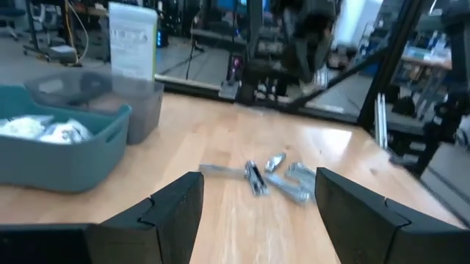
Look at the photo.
**Please say if the teal bin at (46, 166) is on the left or right of the tool. Reply in plain English.**
Left, no doubt.

**how much further forward from the gripper tips to the teal bin
Give it in metres. A rough figure will do. Reply in plain English.**
Close to 0.13 m.

